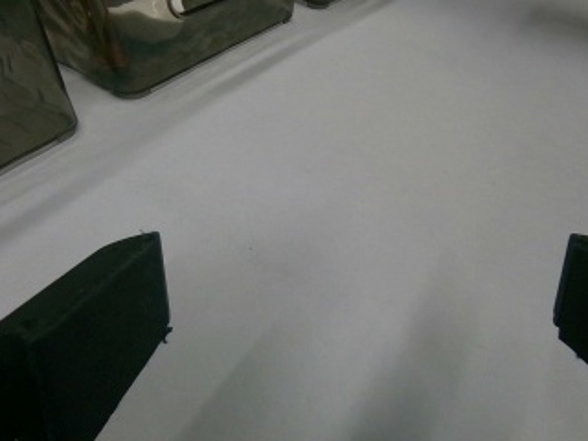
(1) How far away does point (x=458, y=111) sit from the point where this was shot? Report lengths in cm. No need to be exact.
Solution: 23 centimeters.
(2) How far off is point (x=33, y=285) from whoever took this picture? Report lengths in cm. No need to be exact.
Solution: 14 centimeters.
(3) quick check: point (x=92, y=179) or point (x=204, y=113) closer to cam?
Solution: Point (x=92, y=179).
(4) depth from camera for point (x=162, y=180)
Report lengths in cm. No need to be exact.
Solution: 18 centimeters.
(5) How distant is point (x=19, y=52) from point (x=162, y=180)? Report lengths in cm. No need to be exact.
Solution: 7 centimeters.
